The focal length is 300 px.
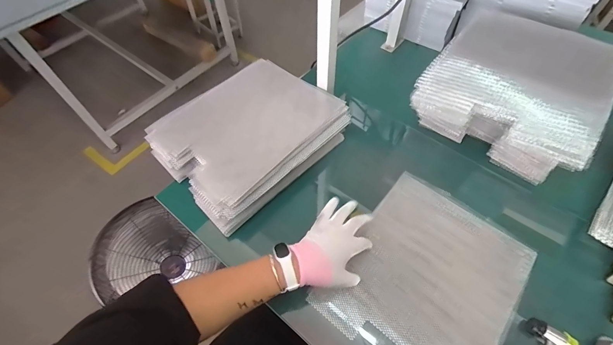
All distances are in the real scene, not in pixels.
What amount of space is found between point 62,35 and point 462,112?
8.419 ft

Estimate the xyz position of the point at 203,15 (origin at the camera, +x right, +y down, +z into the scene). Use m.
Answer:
(-0.653, -0.991, 1.904)

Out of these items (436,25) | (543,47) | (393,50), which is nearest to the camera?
(543,47)

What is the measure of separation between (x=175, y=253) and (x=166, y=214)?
15.0cm

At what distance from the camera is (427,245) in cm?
70.2

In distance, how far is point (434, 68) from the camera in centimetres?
59.3

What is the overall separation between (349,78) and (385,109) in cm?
16.9

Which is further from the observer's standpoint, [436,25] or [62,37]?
[62,37]

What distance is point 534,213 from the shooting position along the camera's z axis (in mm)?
643

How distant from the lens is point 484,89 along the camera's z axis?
53.8 cm

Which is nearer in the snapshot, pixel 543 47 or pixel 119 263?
pixel 543 47

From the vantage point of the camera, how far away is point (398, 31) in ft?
2.766

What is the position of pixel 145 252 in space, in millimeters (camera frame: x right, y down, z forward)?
(-514, 256, 963)

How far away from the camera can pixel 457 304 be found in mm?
658

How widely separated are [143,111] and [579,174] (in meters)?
1.850

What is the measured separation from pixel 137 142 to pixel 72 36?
39.77 inches

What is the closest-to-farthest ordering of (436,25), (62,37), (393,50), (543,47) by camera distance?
(543,47), (436,25), (393,50), (62,37)

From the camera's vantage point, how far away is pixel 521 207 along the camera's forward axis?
2.164 feet

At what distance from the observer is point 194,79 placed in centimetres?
173.6

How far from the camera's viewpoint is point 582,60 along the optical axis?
563 mm

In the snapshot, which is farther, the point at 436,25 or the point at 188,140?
the point at 436,25

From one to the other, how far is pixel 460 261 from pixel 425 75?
0.413 meters

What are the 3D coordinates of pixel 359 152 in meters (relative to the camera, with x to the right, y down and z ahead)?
(0.188, -0.073, 1.076)
